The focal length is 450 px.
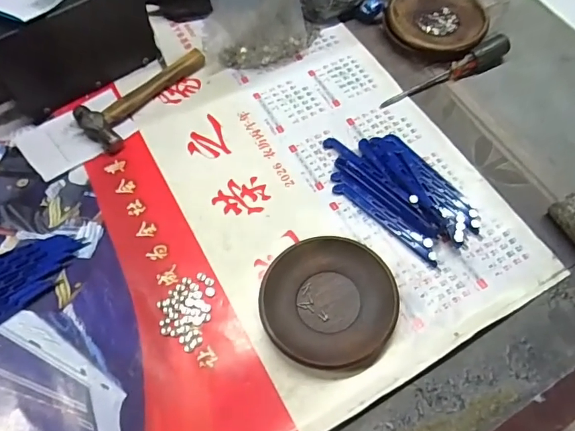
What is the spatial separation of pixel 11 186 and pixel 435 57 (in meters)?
0.484

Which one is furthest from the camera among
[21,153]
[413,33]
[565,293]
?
[413,33]

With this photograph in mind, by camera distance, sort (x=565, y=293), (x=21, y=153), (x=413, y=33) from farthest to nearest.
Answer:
(x=413, y=33) > (x=21, y=153) > (x=565, y=293)

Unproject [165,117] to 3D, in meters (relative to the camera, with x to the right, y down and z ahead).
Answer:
(-0.132, -0.107, 0.503)

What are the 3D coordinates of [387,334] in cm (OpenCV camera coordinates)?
(8.1, 9.8, 36.6)

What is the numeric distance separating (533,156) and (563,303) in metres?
0.166

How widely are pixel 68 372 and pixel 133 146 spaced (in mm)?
228

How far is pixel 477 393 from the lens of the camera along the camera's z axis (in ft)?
1.167

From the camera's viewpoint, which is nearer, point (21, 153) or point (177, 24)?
point (21, 153)

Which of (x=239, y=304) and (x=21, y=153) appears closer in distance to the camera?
(x=239, y=304)

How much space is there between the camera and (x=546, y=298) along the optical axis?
15.52 inches

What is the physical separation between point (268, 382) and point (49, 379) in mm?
177

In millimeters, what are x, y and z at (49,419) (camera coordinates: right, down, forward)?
(-185, 159, 361)

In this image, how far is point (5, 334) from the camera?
15.61 inches

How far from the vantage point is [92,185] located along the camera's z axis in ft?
1.522

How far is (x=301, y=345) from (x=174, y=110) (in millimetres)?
295

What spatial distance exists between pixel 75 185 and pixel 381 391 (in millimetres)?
348

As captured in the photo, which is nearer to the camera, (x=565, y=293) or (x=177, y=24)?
(x=565, y=293)

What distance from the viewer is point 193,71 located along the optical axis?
53.5 centimetres

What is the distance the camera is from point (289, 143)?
1.593 ft

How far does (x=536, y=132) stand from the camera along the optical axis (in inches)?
19.34

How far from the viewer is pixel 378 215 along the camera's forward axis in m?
0.435

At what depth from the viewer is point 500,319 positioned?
0.383 meters
